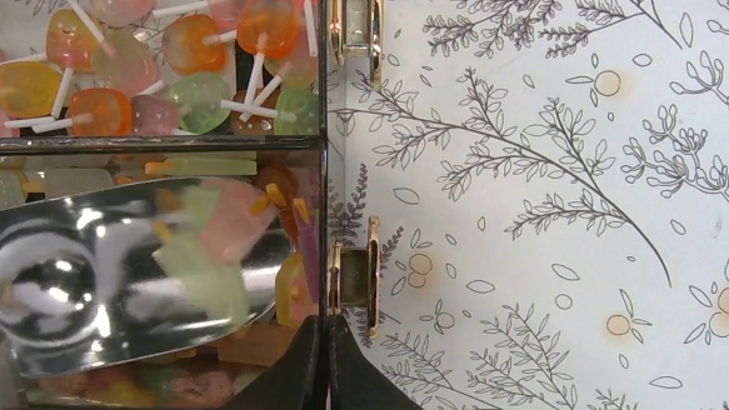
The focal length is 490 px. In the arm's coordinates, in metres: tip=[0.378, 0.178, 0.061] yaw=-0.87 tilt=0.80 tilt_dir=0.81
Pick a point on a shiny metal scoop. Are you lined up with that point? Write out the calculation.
Shiny metal scoop: at (63, 271)
Going straight down, the gripper lands at: (339, 303)
Gap right in the image ≈ -0.091 m
Gap up in the image ≈ 0.015 m
Image right, in the arm's axes = (cos(yaw), sin(yaw)) = (cos(-0.87), sin(-0.87)) = (0.645, -0.764)
Image up, in the arm's axes = (-sin(yaw), cos(yaw)) = (0.764, 0.645)
Move = gap right * image right + gap up * image up = -0.091 * (0.645, -0.764) + 0.015 * (0.764, 0.645) = (-0.047, 0.079) m
Goal = tip + move = (0.378, 0.178) + (-0.047, 0.079) = (0.331, 0.257) m
Distance to move = sqrt((-0.047)^2 + 0.079^2) = 0.092 m
Lined up (within 0.02 m)? 0.092 >= 0.02, so no
